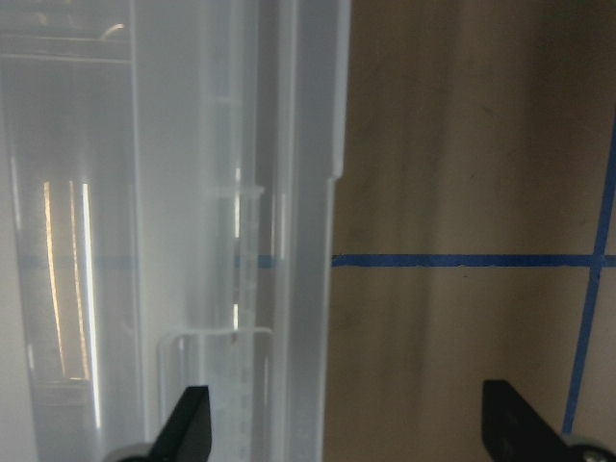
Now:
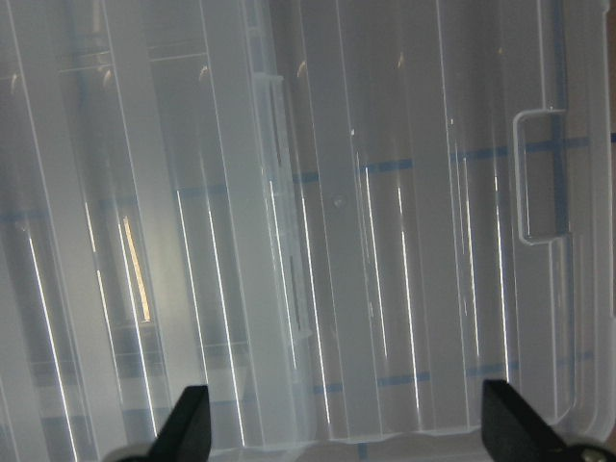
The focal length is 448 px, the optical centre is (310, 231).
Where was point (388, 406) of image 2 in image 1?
out of view
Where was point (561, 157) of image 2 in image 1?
[601, 276]
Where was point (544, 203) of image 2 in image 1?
[568, 330]
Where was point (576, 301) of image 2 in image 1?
hidden
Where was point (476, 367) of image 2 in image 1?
out of view
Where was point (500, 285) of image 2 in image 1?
hidden
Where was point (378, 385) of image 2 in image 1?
out of view
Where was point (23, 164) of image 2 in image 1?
out of view
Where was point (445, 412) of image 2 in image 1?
out of view
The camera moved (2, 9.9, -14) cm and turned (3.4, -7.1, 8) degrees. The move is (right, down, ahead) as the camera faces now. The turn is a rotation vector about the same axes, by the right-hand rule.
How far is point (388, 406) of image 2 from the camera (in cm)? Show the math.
In image 1: out of view, so can't triangulate
Depth by eye ≈ 50.8 cm
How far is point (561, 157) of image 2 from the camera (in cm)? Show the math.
In image 1: (601, 276)
Lens distortion: small
Corrected for the turn = (601, 276) rotated by (-3.4, 7.1, -8) degrees = (695, 259)
Parallax in x = 695 − 561 = 134 px
Pixels from centre = 695 − 310 = 385 px
Depth = (focal length × move right − pixels from centre × move ahead) ÷ parallax = (448 × 2 − 385 × (-14)) ÷ 134 = (896 − (-5390)) ÷ 134 = 6286 ÷ 134 = 46.9 cm
